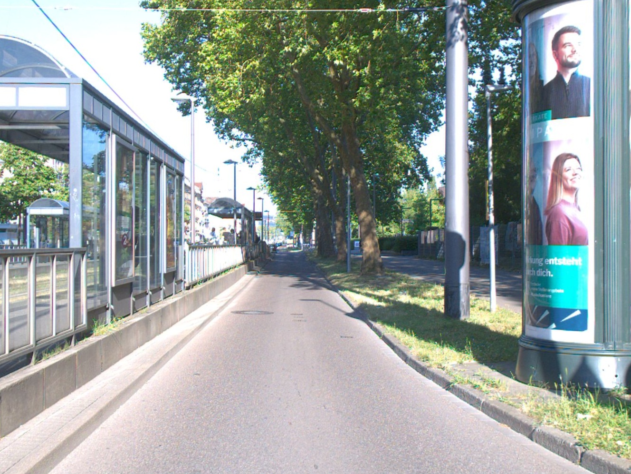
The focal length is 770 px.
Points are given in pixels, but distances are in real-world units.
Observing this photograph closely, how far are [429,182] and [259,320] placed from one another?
45.9m

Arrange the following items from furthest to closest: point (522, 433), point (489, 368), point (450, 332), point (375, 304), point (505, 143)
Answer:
point (505, 143) > point (375, 304) > point (450, 332) > point (489, 368) > point (522, 433)

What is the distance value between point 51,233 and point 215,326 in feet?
98.0

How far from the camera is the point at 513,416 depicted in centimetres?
701

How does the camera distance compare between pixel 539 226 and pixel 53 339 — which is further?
pixel 539 226

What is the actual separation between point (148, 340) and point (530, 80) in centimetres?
621

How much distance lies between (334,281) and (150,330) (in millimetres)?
19968

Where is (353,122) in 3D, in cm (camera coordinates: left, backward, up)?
(-160, -3233, 459)

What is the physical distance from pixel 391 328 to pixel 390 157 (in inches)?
1641

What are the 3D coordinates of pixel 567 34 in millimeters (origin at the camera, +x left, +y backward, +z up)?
(-2682, -8248, 2054)

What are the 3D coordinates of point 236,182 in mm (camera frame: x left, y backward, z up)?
(3565, -34381, 2315)

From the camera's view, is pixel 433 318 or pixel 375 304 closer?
pixel 433 318

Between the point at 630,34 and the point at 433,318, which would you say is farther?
the point at 433,318

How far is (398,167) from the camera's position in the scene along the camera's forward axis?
63338mm

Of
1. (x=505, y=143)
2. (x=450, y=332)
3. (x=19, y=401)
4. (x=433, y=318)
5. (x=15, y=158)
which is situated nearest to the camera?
(x=19, y=401)

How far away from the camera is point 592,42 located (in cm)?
818

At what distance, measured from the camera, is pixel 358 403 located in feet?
25.4

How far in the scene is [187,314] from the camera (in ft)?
50.1

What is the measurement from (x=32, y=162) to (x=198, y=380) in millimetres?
64610

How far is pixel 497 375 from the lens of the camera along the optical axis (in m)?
8.71

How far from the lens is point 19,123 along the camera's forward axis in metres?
11.1

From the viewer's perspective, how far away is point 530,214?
8.85 meters

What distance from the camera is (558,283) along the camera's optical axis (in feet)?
27.5
